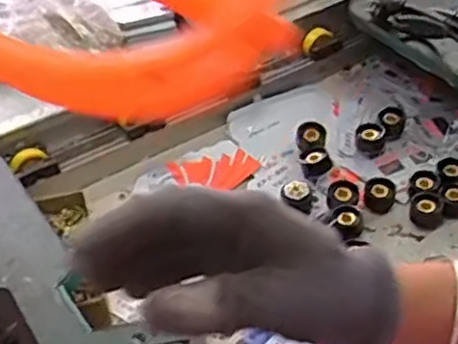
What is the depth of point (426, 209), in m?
0.812
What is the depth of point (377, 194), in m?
0.830
